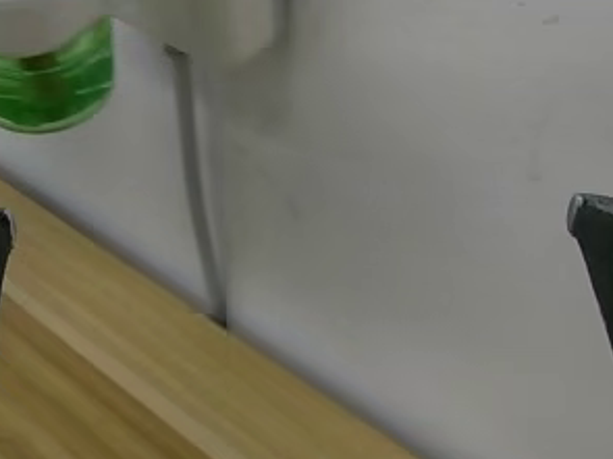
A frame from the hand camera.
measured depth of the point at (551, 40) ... 21 centimeters
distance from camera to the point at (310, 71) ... 27 centimeters
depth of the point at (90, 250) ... 45 centimeters
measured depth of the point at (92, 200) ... 45 centimeters
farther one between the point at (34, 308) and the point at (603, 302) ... The point at (34, 308)
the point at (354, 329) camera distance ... 37 centimeters
